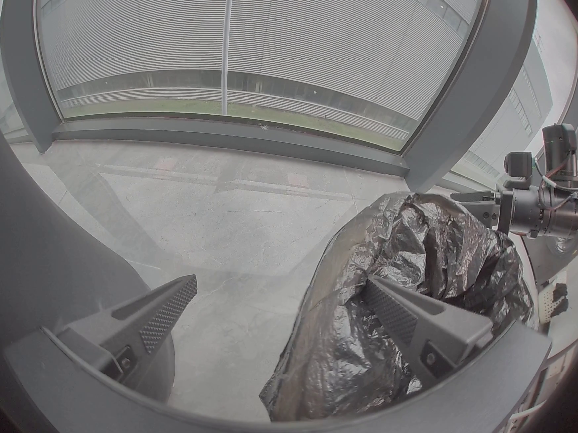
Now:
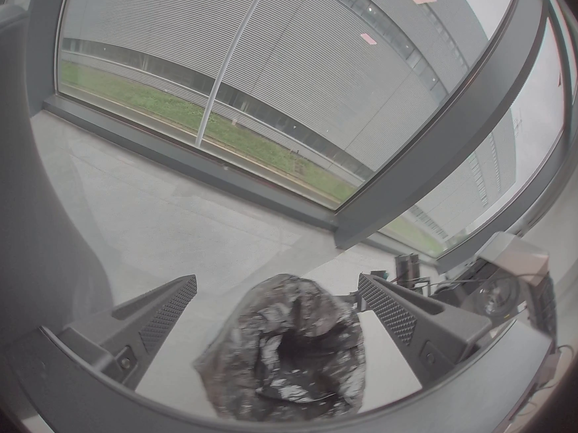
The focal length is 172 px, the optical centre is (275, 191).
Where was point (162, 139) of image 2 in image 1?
[184, 119]
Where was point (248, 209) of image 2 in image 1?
[303, 168]
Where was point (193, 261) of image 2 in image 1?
[255, 242]
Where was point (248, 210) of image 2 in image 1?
[304, 169]
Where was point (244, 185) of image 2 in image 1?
[292, 141]
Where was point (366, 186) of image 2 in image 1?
[429, 113]
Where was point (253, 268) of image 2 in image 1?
[330, 235]
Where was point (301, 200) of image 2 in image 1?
[359, 146]
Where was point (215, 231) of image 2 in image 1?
[272, 201]
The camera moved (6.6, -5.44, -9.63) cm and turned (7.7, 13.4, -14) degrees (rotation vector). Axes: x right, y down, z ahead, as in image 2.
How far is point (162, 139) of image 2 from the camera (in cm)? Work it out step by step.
In image 1: (184, 119)
Lens distortion: too large to triangulate
Estimated depth ≈ 52.1 cm
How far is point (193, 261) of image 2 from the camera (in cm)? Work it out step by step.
In image 1: (255, 242)
Lens distortion: too large to triangulate
Estimated depth ≈ 38.4 cm
